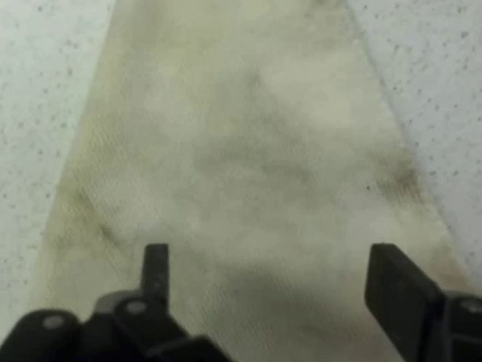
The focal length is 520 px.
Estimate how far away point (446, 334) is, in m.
0.105
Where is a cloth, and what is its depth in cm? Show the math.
Pixel: (239, 116)
Edges: (85, 106), (440, 216)
Apparent size = sqrt((440 - 85)**2 + (216 - 106)**2) = 372 px
Real size ~ 17.0 cm
Distance = focal length * real size / apparent size = 520 * 17.0 / 372 = 23.8 cm
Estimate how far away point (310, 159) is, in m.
0.235
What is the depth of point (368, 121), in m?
0.233
